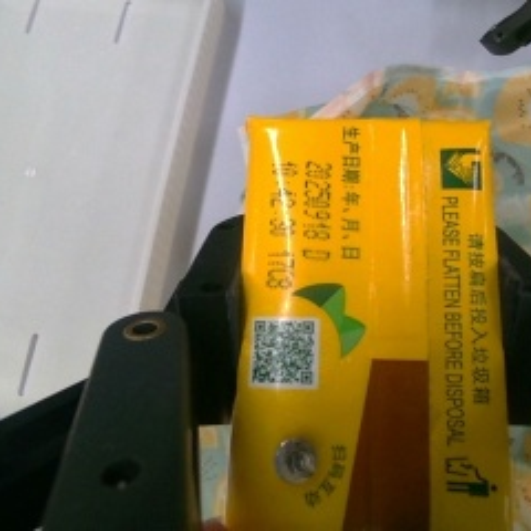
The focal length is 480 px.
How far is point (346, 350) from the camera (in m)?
0.082
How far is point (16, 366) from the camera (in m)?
0.274
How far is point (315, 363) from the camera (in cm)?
8.1
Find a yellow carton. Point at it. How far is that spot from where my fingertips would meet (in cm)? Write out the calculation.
Where the fingertips would meet: at (341, 244), depth ≈ 10.8 cm
Yellow carton: at (368, 450), depth ≈ 7.9 cm
Forward = object depth - fingertip depth = 7.9 - 10.8 = -2.9 cm
Right of the fingertips ≈ 0.3 cm
Down from the fingertips ≈ 3.5 cm
Straight-line distance = sqrt(forward^2 + right^2 + down^2) = sqrt((-2.9)^2 + 0.3^2 + 3.5^2) = 4.6 cm
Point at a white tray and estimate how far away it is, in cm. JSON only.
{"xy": [25, 105], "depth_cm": 31.4}
